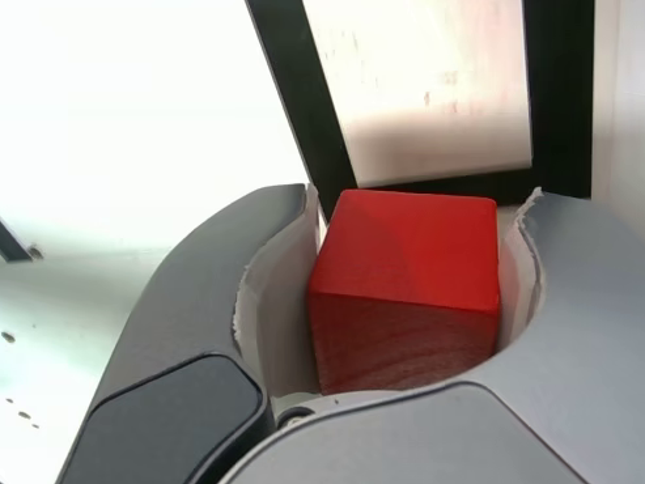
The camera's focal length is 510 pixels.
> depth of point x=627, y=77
5.8 inches
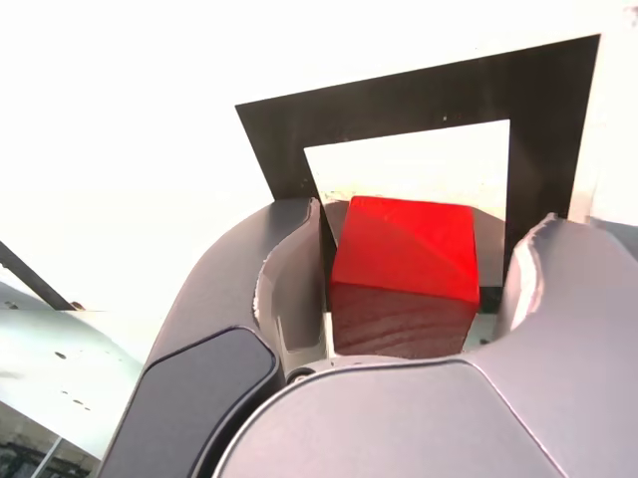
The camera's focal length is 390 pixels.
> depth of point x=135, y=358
11.1 inches
